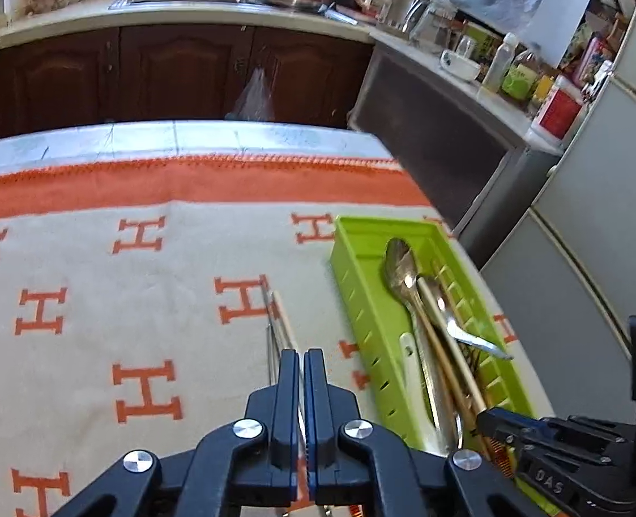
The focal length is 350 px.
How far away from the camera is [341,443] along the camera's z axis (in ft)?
0.254

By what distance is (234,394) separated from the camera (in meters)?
0.219

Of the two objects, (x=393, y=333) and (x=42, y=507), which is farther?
(x=393, y=333)

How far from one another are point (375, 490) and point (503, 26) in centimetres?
119.9

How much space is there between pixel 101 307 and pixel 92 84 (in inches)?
31.39

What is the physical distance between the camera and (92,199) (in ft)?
0.980

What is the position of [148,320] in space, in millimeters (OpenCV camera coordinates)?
(-126, 46, 235)

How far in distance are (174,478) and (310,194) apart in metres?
0.354

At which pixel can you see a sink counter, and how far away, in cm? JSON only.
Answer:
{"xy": [182, 7], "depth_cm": 65.7}

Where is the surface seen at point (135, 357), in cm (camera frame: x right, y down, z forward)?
(-12.7, 6.9, 21.3)

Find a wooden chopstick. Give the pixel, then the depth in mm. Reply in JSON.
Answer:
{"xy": [285, 314], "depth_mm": 272}

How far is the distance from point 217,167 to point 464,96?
1.915ft

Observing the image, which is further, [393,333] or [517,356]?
[517,356]

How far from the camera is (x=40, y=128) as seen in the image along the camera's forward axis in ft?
2.257

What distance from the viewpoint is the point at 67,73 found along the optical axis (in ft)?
2.064

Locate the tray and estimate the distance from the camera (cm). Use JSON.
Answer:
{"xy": [358, 297], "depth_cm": 26.9}

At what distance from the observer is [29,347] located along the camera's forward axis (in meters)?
0.186

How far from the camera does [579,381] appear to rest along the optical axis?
49.6 cm

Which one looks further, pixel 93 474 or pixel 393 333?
pixel 393 333

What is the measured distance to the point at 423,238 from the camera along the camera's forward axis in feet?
1.153
